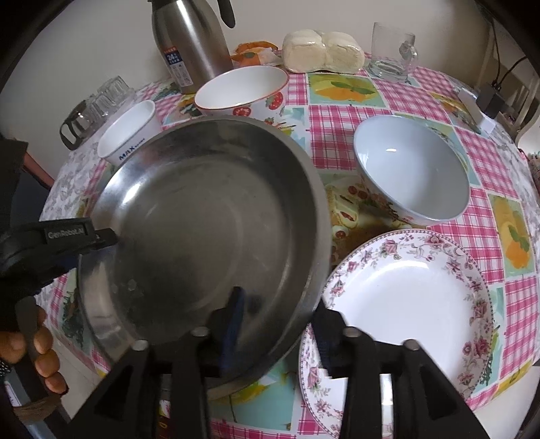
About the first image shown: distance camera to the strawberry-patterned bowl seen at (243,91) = 23.0 centimetres
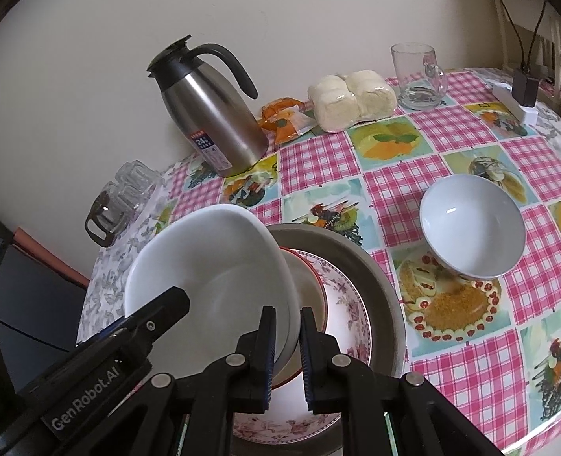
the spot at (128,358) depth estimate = 7.0 centimetres
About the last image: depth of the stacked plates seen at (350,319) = 18.4 centimetres
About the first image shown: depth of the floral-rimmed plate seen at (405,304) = 13.5 centimetres
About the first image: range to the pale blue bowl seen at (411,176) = 16.4 centimetres
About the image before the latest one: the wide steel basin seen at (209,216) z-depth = 16.4 centimetres
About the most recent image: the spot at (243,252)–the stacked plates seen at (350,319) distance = 10.4 centimetres
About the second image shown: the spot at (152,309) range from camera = 10.7 centimetres
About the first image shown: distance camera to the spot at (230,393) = 8.7 centimetres
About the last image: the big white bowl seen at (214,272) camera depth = 17.2 centimetres
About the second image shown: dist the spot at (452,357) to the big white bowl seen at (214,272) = 22.0 centimetres
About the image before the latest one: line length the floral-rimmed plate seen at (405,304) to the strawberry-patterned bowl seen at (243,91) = 30.7 centimetres
